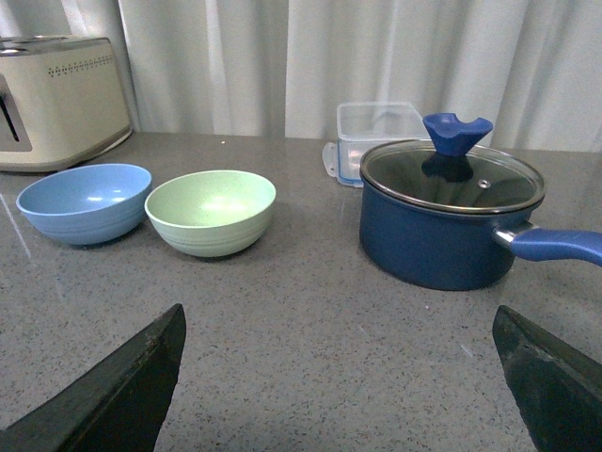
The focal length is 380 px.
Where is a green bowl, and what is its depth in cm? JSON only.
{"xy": [210, 214], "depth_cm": 44.3}
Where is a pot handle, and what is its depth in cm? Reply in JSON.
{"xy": [531, 242], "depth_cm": 27.7}
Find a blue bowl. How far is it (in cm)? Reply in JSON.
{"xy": [99, 212], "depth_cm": 36.9}
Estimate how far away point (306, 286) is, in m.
0.352
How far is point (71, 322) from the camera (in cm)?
31.4
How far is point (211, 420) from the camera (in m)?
0.238
